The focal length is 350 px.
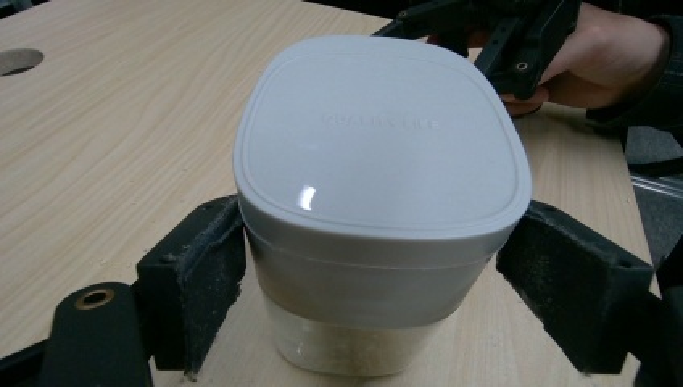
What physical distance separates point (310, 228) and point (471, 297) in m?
0.15

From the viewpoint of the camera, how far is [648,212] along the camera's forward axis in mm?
1090

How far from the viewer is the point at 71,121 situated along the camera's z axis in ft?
0.86

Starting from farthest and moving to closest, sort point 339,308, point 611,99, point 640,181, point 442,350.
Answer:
point 640,181, point 611,99, point 442,350, point 339,308

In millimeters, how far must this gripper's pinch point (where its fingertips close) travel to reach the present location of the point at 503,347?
112

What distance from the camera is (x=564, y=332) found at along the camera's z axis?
7.6 cm

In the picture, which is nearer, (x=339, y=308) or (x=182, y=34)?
(x=339, y=308)

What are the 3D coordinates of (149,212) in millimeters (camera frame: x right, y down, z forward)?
(-117, 11, 211)

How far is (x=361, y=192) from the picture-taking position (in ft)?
0.22

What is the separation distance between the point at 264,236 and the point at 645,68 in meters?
0.28

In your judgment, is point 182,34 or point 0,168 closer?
point 0,168

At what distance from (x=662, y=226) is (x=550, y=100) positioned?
1.15 m

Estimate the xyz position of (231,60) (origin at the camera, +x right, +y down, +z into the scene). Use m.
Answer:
(-0.105, -0.126, 0.330)

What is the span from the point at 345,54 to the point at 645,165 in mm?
1461

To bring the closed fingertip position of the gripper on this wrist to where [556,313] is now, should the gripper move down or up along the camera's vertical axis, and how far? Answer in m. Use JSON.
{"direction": "down", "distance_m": 0.019}

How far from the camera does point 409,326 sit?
0.10 m

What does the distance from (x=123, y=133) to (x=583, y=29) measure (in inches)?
12.29

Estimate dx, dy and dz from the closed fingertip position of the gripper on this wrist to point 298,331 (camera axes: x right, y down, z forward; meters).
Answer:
(-0.024, 0.038, 0.003)

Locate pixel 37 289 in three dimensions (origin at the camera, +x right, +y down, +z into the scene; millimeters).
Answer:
(-154, 48, 176)

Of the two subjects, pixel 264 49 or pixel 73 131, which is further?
pixel 264 49

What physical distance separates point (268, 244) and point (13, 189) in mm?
238

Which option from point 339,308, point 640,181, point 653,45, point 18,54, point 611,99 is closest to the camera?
point 339,308

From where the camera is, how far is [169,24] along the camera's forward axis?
370 mm

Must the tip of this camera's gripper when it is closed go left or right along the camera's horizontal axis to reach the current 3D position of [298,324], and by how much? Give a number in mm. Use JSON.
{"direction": "left", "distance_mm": 22}

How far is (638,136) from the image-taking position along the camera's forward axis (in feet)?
4.32

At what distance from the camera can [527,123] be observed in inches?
11.46

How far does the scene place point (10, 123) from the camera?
0.26 metres
